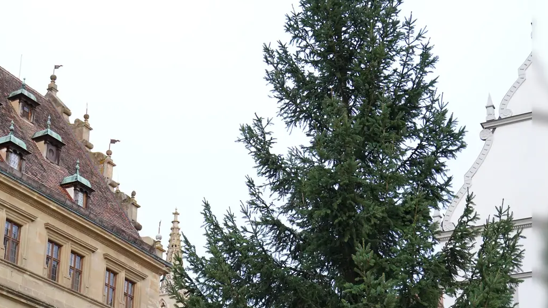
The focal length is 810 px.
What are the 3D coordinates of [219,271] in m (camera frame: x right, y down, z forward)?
(-0.78, 1.68, 11.61)

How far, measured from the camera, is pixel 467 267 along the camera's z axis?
1246 centimetres

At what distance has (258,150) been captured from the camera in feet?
43.1

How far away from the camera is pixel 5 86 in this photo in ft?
103

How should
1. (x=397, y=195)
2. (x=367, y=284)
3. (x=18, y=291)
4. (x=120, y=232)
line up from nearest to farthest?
(x=367, y=284) < (x=397, y=195) < (x=18, y=291) < (x=120, y=232)

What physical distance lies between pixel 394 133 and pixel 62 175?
2110cm

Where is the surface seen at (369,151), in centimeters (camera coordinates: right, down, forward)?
(146, -4, 1243)

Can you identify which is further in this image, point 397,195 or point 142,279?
point 142,279

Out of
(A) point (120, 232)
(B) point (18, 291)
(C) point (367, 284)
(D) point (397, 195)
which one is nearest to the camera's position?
(C) point (367, 284)

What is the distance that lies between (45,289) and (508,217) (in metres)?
19.6

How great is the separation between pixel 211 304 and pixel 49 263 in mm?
17824

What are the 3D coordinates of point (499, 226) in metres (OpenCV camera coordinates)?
(3.10, 0.99, 11.33)

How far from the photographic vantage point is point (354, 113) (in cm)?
1324

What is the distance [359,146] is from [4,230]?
17492 mm

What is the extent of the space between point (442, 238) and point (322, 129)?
271cm

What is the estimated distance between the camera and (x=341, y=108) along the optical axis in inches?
495

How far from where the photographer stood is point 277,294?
483 inches

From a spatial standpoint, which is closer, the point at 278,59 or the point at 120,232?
the point at 278,59

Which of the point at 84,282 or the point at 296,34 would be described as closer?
the point at 296,34

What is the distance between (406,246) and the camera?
37.2ft

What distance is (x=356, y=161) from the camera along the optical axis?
1142 cm

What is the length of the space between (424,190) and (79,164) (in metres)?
22.5

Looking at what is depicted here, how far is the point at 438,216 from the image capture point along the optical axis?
46.6ft
